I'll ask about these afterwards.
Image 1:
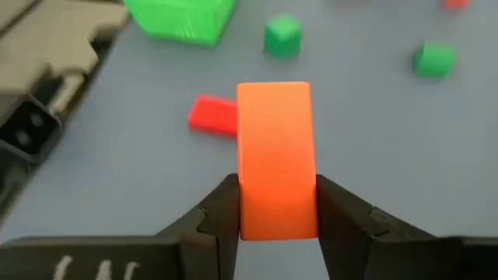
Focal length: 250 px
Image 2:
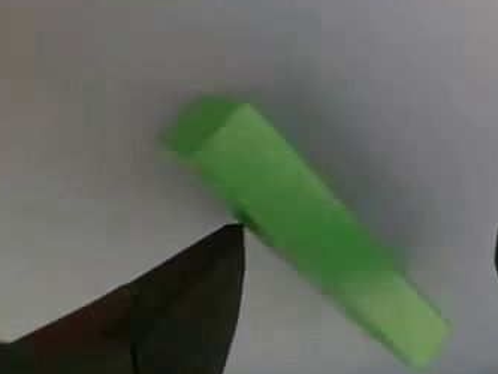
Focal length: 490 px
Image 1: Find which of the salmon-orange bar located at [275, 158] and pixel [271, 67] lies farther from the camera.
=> pixel [271, 67]
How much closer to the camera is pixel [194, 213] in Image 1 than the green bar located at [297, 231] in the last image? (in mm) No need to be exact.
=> 25 mm
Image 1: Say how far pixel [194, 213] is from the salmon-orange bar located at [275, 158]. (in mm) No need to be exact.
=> 35 mm
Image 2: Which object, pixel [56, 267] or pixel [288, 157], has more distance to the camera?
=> pixel [56, 267]
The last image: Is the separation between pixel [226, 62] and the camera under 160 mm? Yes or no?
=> yes
